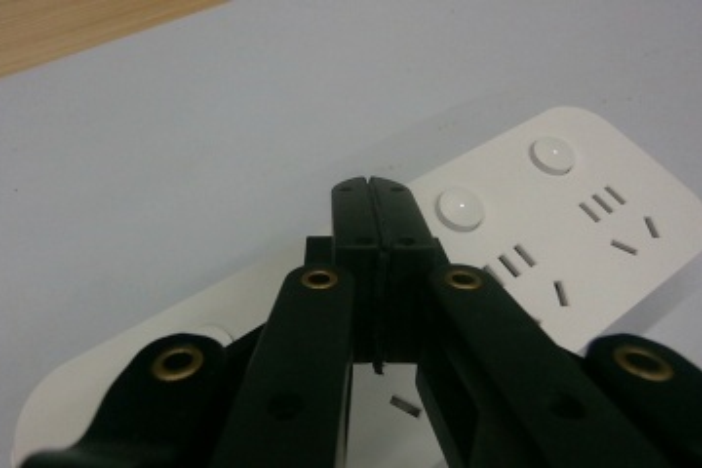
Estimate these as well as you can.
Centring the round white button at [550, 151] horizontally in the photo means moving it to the left.
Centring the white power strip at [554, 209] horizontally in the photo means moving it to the left.
